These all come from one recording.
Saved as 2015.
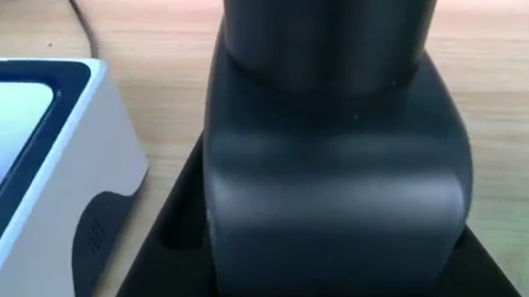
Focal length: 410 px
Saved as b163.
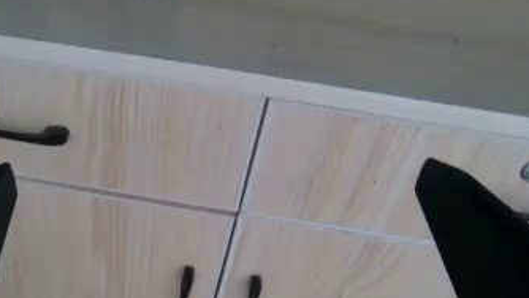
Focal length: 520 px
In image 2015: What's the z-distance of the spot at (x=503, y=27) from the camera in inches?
11.4 inches
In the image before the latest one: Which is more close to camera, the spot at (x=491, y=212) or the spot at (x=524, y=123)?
the spot at (x=491, y=212)
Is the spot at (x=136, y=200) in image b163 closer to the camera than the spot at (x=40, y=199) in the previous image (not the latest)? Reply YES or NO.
NO
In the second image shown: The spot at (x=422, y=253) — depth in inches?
20.9 inches
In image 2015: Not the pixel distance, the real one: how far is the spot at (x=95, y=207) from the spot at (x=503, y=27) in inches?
11.6 inches
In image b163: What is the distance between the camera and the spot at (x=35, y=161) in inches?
17.4 inches
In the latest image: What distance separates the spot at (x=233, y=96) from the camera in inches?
15.7 inches
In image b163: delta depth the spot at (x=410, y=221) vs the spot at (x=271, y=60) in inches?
3.1 inches
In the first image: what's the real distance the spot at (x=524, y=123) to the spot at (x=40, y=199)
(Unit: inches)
9.1 inches
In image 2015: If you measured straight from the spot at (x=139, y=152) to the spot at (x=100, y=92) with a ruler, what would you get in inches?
1.5 inches
